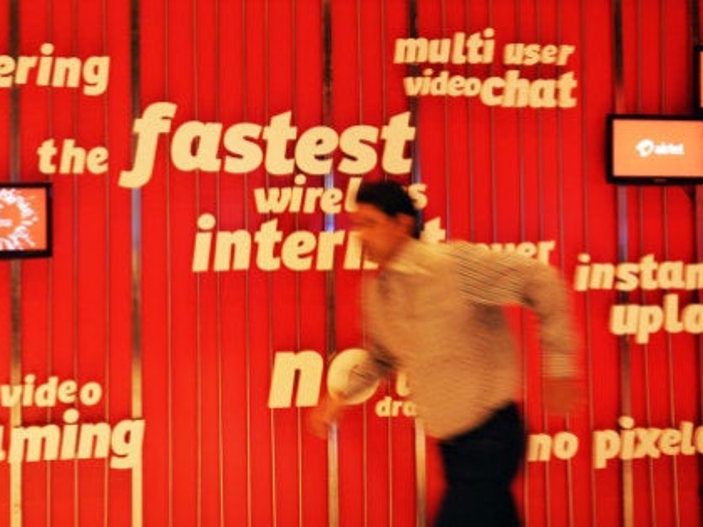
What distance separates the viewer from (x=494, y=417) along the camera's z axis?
2.22 m

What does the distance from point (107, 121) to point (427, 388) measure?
2.30 meters

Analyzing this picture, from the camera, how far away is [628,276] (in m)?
4.12

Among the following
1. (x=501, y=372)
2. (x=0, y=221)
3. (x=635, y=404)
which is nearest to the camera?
(x=501, y=372)

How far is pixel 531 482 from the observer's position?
4.10 m

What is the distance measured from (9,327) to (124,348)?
0.55m

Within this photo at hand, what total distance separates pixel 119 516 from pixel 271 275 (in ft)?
4.50

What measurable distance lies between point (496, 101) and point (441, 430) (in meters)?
2.25

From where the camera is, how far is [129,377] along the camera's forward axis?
3774mm

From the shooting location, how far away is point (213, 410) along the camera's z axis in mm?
3838

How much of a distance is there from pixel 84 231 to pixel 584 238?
2.48 metres

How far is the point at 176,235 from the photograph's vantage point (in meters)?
3.81

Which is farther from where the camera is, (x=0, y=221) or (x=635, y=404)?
(x=635, y=404)

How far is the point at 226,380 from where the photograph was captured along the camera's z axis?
12.6ft

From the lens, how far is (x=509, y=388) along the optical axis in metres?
2.26

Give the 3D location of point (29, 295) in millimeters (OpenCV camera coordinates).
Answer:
(-1525, 151, 3692)

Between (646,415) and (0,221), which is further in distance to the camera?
(646,415)

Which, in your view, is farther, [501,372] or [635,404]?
[635,404]

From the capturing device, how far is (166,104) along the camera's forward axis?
3772mm

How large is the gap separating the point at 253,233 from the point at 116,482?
137 cm

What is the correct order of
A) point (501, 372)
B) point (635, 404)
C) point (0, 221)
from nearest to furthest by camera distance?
point (501, 372) → point (0, 221) → point (635, 404)

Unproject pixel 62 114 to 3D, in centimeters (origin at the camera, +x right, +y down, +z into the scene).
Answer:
(-138, -71, 373)

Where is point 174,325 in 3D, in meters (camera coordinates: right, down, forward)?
(-0.85, 0.30, 3.80)
